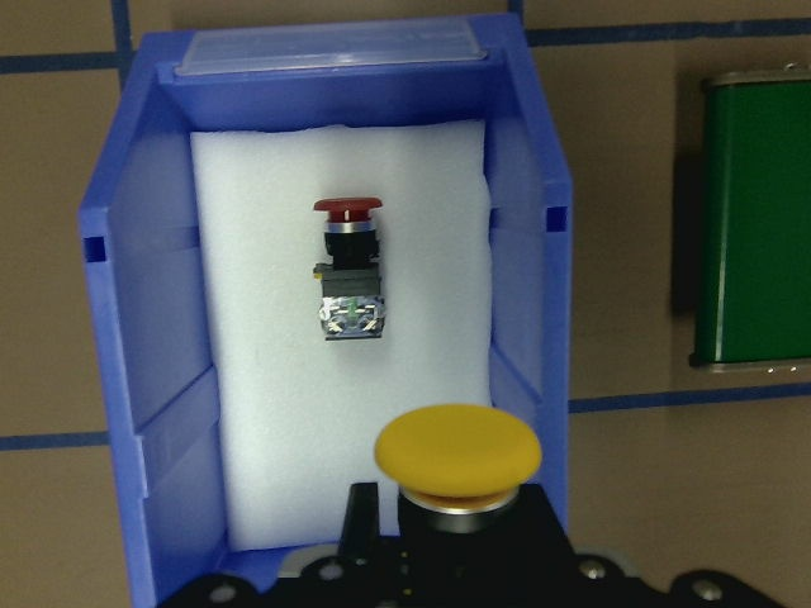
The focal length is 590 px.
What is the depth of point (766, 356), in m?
0.334
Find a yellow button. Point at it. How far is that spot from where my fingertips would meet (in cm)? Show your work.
Where the fingertips would meet: pixel (454, 517), depth ≈ 16.0 cm
Yellow button: pixel (458, 450), depth ≈ 14.6 cm
Ahead = object depth − fingertip depth = 14.6 − 16.0 = -1.4 cm
Right of the fingertips ≈ 0.0 cm
Down from the fingertips ≈ -2.2 cm
Straight-line distance = √(ahead² + right² + down²) = √((-1.4)² + 0.0² + (-2.2)²) = 2.6 cm
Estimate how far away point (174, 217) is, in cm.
30.9
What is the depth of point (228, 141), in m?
0.335
